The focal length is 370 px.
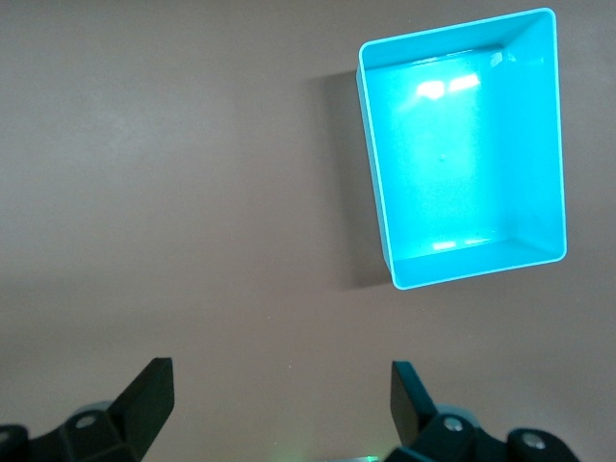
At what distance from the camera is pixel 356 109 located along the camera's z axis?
1.852 feet

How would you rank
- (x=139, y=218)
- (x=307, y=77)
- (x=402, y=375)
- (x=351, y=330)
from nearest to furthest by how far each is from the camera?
(x=402, y=375), (x=307, y=77), (x=139, y=218), (x=351, y=330)

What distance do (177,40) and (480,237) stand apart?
1.830 ft

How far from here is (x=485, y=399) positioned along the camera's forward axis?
66.5cm

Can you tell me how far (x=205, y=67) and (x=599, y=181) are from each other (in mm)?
641

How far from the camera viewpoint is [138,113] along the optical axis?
559 mm

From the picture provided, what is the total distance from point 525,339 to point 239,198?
54.5cm

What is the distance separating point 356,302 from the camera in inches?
24.60

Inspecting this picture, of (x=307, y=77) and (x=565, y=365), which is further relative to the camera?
(x=565, y=365)

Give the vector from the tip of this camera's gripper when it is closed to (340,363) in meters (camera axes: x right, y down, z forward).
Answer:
(0.063, 0.168, 0.482)

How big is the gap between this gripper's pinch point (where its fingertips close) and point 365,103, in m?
0.407

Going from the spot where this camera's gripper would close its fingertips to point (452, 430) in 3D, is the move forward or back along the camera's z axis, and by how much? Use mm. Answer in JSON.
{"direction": "back", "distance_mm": 63}

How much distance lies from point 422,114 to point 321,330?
0.385m

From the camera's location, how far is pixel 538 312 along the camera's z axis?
635 millimetres

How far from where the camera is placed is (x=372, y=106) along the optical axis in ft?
1.849

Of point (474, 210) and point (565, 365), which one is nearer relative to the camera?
point (474, 210)

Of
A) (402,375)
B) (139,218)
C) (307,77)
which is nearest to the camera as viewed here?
(402,375)

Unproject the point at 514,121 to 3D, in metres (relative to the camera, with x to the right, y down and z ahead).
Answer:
(0.308, -0.167, 0.558)

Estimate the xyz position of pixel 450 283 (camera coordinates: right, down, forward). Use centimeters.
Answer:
(23.5, 8.5, 62.2)

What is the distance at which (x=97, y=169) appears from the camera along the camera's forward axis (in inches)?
22.59

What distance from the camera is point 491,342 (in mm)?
643

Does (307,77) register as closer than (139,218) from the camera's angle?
Yes

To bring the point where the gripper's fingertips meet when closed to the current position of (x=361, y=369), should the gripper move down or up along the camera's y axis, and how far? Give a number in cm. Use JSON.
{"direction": "down", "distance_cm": 17.9}

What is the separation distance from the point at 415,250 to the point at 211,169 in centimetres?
35.1

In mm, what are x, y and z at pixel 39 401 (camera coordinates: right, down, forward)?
(-476, 298, 649)

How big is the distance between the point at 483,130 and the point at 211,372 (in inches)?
23.66

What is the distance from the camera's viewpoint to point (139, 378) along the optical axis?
13.0 cm
